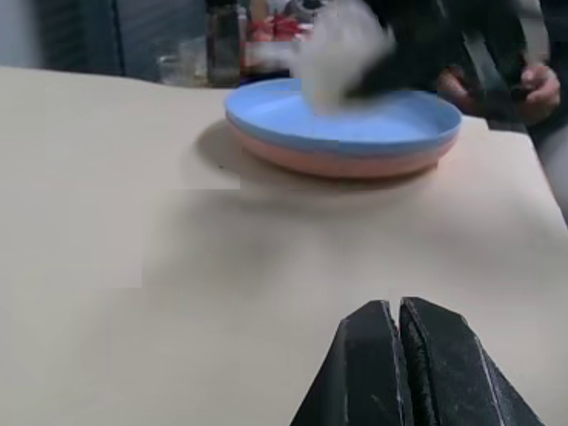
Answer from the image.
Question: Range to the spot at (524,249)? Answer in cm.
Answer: About 35.9cm.

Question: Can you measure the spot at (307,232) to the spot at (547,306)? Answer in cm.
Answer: It comes to 14.2cm.

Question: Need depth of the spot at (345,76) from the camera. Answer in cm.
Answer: Close to 28.8cm.

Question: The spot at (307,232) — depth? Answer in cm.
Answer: 36.6cm from the camera.

